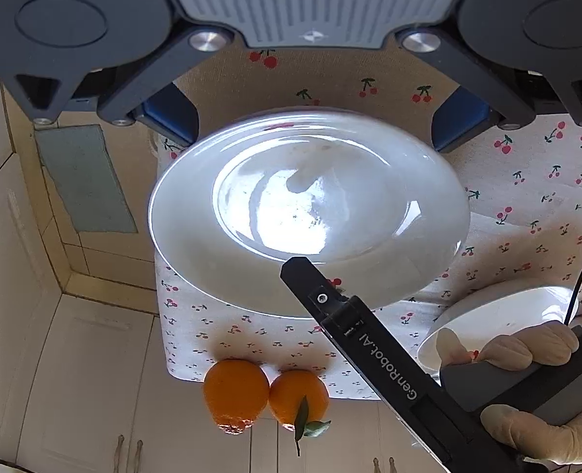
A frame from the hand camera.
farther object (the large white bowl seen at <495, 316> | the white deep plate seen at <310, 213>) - The large white bowl.
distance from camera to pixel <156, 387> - 41.9 inches.
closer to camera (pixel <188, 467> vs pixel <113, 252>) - Pixel <188, 467>.
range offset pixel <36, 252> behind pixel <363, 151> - 28.9 inches.
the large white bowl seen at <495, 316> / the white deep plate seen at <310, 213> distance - 10.3 inches.
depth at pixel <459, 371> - 6.7 inches.
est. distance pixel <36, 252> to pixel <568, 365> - 48.0 inches.
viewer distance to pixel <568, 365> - 5.8 inches.
